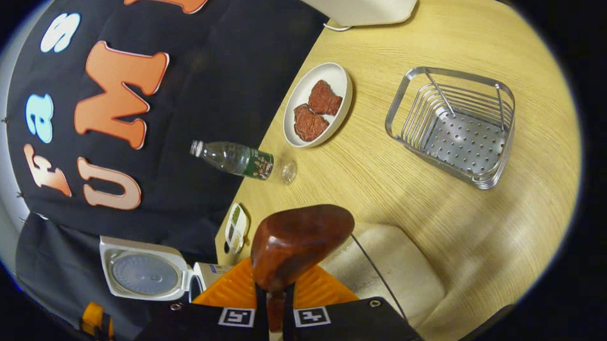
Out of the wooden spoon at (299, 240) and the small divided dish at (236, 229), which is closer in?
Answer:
It looks like the wooden spoon is nearer.
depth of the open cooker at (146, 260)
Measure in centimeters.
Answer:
Roughly 37.4 centimeters from the viewpoint.
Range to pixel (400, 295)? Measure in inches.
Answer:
Looks like 6.7 inches.
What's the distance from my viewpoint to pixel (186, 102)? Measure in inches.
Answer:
Around 22.0 inches.
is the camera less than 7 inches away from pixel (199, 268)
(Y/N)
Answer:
N
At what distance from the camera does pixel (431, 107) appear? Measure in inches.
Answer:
8.7 inches.
